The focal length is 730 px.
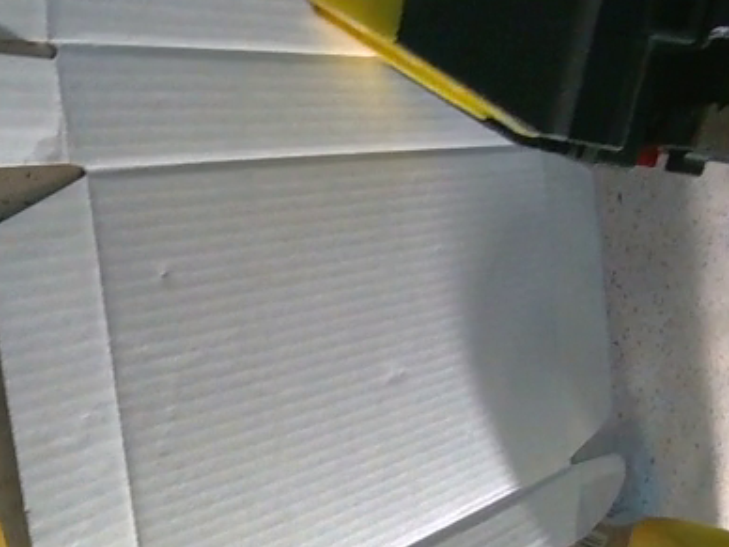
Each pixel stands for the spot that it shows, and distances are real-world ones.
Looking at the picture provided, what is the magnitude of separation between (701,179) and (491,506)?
0.215 meters

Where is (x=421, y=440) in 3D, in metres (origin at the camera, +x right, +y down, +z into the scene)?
(0.020, 0.061, 0.266)

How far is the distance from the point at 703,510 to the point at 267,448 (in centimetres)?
32.7

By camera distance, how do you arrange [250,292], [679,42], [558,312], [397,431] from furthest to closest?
[558,312]
[397,431]
[250,292]
[679,42]

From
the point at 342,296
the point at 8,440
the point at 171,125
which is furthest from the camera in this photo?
the point at 342,296

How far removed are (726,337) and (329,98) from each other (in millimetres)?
319

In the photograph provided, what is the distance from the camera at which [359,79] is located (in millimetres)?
233

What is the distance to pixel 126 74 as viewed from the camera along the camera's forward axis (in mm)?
180

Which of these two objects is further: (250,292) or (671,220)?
(671,220)

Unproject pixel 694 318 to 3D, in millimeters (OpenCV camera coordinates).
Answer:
(177, 24, 408)

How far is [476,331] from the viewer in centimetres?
28.3

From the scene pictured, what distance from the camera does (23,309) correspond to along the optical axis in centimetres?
16.7

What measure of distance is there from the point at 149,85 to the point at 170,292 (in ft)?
0.178

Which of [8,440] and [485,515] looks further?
[485,515]

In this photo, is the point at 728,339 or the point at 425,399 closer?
the point at 425,399

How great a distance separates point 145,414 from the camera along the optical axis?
19.1 centimetres

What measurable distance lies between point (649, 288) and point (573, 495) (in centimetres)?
10.9

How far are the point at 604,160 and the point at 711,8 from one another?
46mm

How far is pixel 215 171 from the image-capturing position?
0.200m

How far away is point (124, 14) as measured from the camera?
0.585 feet

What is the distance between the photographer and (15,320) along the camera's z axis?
16.6cm

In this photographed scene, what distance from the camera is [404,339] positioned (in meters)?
0.257

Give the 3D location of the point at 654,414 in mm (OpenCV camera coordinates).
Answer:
(149, 73, 388)
